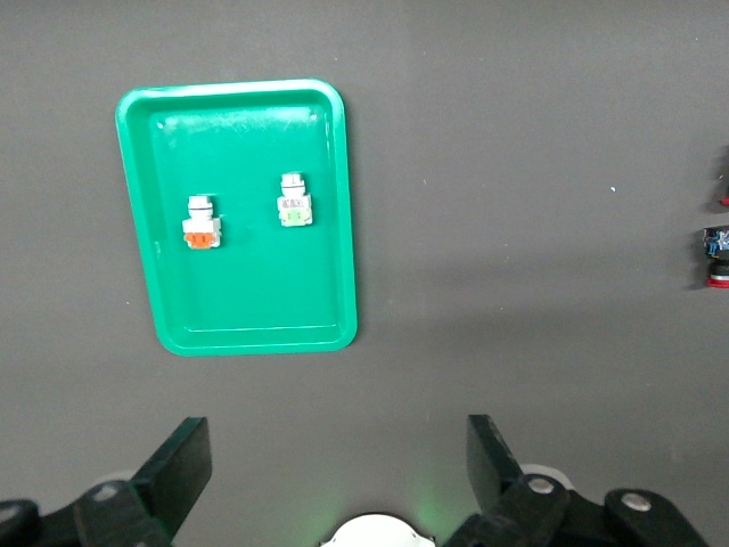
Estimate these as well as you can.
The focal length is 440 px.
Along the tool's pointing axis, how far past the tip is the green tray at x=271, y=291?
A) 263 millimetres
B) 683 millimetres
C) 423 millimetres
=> C) 423 millimetres
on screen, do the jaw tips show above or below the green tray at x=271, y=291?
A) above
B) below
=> B) below
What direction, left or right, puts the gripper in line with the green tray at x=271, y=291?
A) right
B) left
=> B) left
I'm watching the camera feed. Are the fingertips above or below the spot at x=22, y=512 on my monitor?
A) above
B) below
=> A) above
